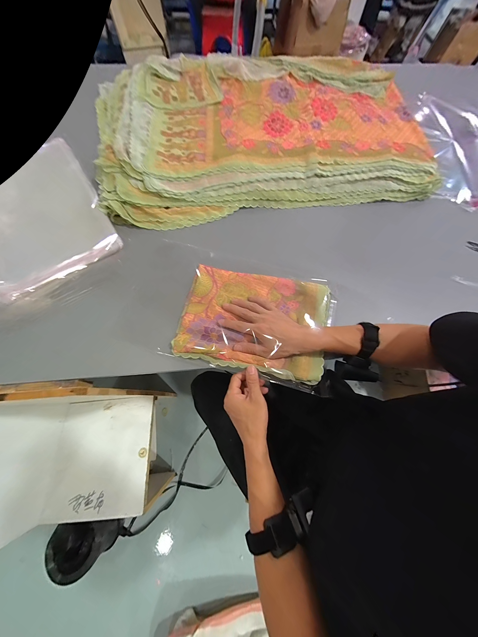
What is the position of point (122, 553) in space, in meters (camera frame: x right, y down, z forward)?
(-0.539, 1.090, 0.943)

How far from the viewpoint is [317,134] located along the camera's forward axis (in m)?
0.601

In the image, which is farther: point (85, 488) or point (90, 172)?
point (85, 488)

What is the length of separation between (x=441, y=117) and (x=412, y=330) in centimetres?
92.5

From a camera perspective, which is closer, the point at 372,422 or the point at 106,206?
the point at 372,422

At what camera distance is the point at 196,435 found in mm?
995

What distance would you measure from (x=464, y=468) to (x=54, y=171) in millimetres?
1096

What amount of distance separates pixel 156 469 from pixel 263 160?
121.3 cm

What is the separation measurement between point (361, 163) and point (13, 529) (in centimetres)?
134.6

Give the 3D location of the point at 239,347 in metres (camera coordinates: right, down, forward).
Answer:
(0.001, 0.057, 0.407)

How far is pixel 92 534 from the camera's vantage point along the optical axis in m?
0.730

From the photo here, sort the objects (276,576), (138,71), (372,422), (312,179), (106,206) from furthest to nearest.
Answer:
(138,71) → (312,179) → (106,206) → (372,422) → (276,576)

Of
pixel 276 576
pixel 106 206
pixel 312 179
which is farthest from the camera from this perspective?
pixel 312 179

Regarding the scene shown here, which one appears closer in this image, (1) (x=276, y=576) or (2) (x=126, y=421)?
(1) (x=276, y=576)

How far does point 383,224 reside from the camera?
23.18 inches

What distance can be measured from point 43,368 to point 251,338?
53.6 cm

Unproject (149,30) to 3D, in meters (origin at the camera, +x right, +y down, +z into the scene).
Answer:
(-0.715, -2.301, 1.627)

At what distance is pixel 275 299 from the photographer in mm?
459

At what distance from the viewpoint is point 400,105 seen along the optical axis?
2.256 ft

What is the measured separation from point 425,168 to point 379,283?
13.09 inches

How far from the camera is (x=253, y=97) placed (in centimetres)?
64.4

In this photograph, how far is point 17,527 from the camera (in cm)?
53.8

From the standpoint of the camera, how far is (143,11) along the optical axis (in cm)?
155.6
